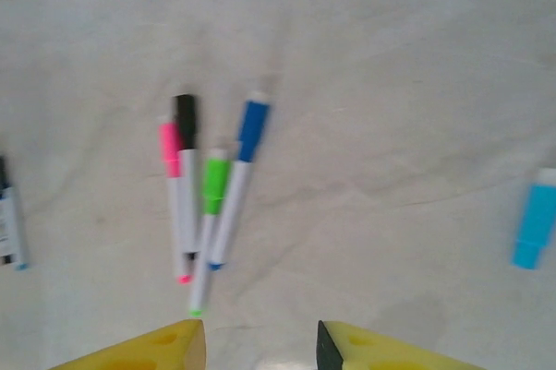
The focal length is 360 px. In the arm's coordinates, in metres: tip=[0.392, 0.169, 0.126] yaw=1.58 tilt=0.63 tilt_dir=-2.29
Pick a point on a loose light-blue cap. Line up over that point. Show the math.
Loose light-blue cap: pixel (532, 224)
Where the gripper would land: (363, 257)
Gap right in the image ≈ 0.070 m
Gap up in the image ≈ 0.022 m
Image right, in the arm's axes = (cos(yaw), sin(yaw)) = (cos(1.58), sin(1.58)) = (-0.009, 1.000)
Image up, in the arm's axes = (-sin(yaw), cos(yaw)) = (-1.000, -0.009)
Move = gap right · image right + gap up · image up = 0.070 · (-0.009, 1.000) + 0.022 · (-1.000, -0.009) = (-0.023, 0.070) m
New position = tip + move = (0.392, 0.169) + (-0.023, 0.070) = (0.369, 0.239) m
Length of the move = √((-0.023)² + 0.070²) = 0.074 m
Already lined up (within 0.02 m)? 0.074 ≥ 0.02, so no
